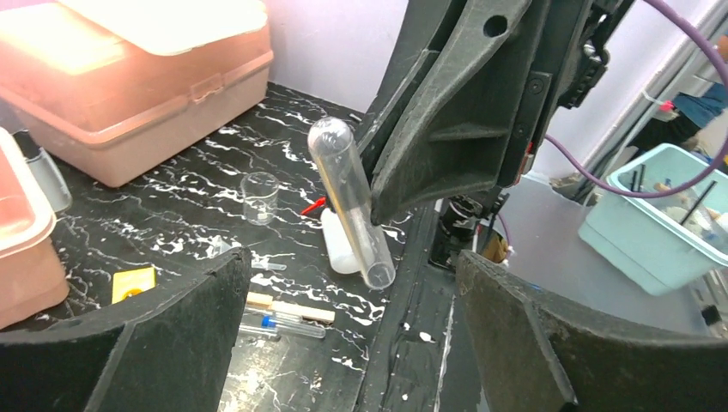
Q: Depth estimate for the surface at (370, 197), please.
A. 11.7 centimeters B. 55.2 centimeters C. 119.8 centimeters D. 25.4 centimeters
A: A.
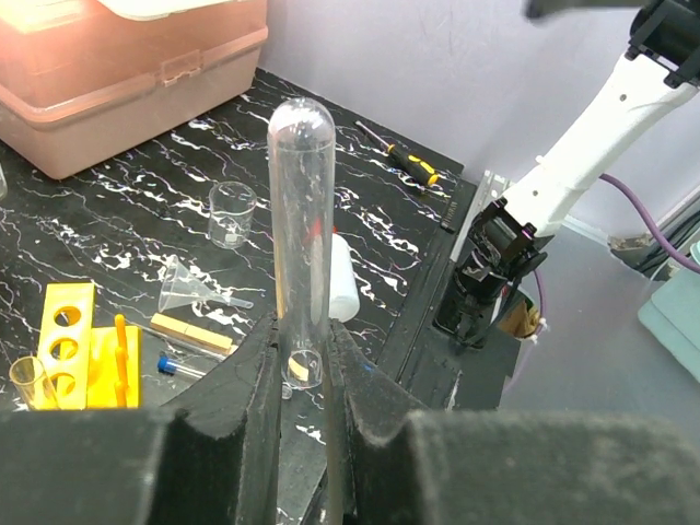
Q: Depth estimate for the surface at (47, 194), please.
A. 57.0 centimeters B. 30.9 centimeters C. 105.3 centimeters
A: A.
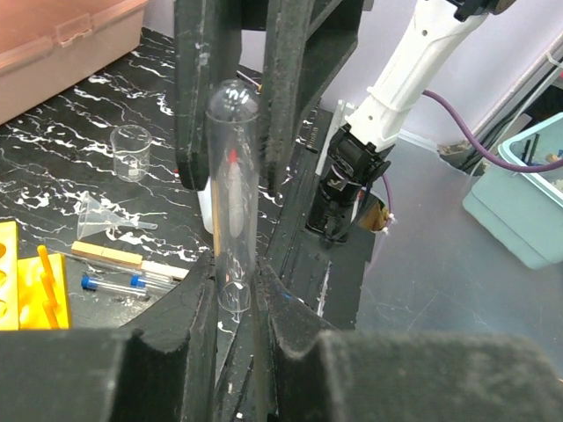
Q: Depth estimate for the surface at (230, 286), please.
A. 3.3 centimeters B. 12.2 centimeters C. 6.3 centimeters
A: B.
